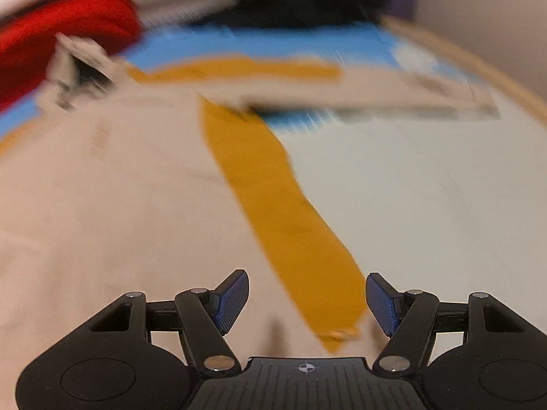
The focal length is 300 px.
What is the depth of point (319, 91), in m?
0.473
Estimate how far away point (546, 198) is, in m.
0.328
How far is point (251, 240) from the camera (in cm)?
25.2
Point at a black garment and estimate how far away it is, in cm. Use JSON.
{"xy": [310, 0], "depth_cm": 77.2}
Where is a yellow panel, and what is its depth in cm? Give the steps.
Position in the image: (279, 211)
Opposite edges: (255, 235), (308, 201)
Size in pixels = sqrt((308 - 255)^2 + (235 - 201)^2) = 63 px
Real size ≈ 5.8 cm
Depth = focal length * real size / size in pixels = 300 * 5.8 / 63 = 27.6 cm
